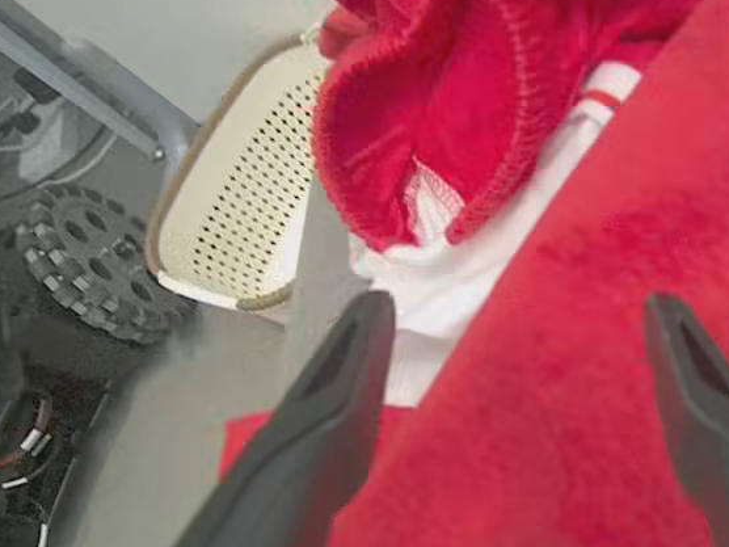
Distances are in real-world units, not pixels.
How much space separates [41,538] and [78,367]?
190 millimetres

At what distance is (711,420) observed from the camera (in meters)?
0.069

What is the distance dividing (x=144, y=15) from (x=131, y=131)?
34.9 cm

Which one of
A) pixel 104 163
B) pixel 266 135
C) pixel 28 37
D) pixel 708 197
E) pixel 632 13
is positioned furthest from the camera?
pixel 104 163

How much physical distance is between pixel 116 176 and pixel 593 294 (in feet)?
3.788

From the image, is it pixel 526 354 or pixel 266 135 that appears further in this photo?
pixel 266 135

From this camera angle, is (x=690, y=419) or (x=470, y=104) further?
(x=470, y=104)

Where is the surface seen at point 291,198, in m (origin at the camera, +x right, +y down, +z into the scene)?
(-0.083, -0.091, 0.826)

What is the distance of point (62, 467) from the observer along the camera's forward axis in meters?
0.843

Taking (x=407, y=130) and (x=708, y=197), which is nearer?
(x=708, y=197)

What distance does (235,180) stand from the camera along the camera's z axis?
0.812m

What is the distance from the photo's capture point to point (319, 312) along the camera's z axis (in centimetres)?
27.7

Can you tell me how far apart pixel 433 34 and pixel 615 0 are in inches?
2.23

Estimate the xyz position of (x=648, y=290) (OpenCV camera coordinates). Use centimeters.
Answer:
(5.5, 0.3, 11.9)

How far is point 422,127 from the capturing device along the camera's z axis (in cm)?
21.6

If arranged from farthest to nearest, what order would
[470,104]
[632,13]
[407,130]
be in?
[407,130]
[470,104]
[632,13]

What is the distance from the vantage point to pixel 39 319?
0.794 m

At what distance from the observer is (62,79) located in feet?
3.421

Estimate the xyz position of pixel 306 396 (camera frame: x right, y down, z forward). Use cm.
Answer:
(-0.7, 1.6, 8.7)

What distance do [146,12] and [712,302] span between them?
797mm

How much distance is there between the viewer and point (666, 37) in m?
0.162

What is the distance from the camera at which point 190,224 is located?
78.6cm

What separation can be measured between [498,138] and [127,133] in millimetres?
1028
